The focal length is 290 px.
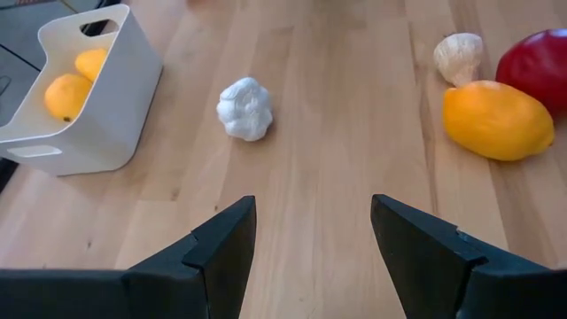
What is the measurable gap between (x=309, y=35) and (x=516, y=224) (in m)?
0.293

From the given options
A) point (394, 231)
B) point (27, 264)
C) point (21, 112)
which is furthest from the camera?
point (21, 112)

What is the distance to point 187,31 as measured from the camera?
0.433 m

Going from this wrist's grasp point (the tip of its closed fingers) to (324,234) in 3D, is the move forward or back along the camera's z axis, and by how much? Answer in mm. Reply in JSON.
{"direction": "forward", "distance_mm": 127}

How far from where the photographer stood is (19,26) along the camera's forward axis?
8.435 ft

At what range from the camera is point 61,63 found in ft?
1.246

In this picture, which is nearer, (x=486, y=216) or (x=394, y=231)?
(x=394, y=231)

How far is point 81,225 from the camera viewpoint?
0.985 feet

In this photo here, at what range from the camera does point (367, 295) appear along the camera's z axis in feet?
0.682

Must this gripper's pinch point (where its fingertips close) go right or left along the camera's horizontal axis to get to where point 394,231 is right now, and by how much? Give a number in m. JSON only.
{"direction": "right", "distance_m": 0.023}

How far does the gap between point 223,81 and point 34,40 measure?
3002 millimetres

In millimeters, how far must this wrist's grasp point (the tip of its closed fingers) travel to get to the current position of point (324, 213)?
140

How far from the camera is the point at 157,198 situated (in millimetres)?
295

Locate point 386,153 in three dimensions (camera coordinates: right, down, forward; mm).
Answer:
(91, -8, 259)

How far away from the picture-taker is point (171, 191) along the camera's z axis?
29.4 cm

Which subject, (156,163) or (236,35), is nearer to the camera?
(156,163)

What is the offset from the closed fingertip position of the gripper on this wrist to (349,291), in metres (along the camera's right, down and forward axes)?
(0.037, 0.076, 0.102)

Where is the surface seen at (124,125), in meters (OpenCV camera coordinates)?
(-0.179, -0.041, 0.317)

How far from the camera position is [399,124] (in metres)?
0.271

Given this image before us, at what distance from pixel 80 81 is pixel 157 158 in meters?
0.159

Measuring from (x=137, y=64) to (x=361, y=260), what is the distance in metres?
0.330

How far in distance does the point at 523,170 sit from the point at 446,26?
0.184m

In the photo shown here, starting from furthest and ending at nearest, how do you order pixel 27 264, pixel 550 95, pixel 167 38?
pixel 167 38 → pixel 27 264 → pixel 550 95

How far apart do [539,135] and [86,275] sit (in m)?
0.268

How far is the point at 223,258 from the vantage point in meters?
0.073

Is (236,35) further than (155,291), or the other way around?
(236,35)

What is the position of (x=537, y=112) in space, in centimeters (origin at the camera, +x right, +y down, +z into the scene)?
(17.9, -3.6, 20.2)
